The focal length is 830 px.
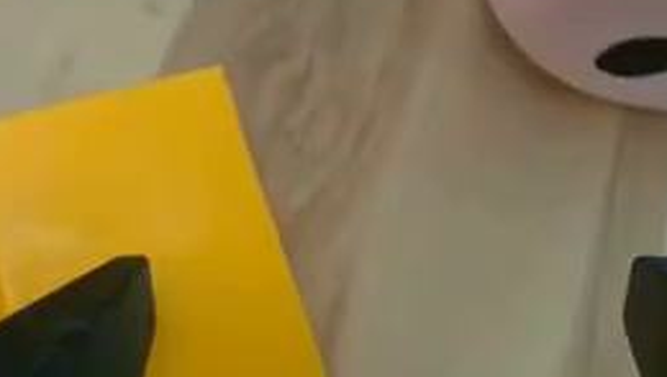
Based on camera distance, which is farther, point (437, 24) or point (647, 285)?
point (437, 24)

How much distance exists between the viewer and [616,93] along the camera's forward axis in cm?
15.8

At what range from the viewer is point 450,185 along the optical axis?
0.16 m

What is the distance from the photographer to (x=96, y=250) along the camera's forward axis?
0.364 ft

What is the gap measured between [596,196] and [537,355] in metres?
0.03

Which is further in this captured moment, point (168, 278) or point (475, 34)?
point (475, 34)

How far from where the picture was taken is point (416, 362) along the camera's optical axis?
15.0 centimetres

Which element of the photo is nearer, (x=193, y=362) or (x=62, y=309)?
(x=62, y=309)

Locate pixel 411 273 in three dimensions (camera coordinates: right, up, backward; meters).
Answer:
(0.014, -0.015, -0.153)

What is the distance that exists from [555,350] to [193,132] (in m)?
0.08

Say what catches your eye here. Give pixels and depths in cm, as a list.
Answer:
- yellow block [198, 326]: 11.2 cm

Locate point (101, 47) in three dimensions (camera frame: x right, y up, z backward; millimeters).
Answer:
(-42, 26, -150)

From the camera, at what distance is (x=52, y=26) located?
0.15 metres

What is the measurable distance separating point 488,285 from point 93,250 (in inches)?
3.01

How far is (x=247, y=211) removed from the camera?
117 millimetres

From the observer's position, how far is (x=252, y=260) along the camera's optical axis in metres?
0.12

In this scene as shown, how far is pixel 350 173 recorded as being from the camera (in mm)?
155

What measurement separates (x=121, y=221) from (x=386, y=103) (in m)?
0.07
